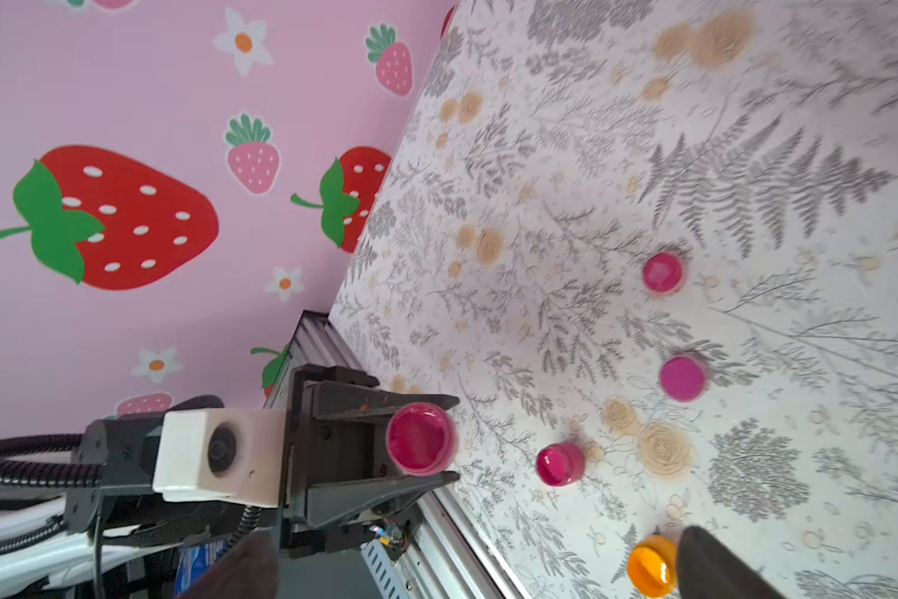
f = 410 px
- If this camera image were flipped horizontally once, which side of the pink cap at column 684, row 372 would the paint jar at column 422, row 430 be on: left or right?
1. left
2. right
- 2
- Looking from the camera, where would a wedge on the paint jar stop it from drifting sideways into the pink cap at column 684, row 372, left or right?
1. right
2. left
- 1
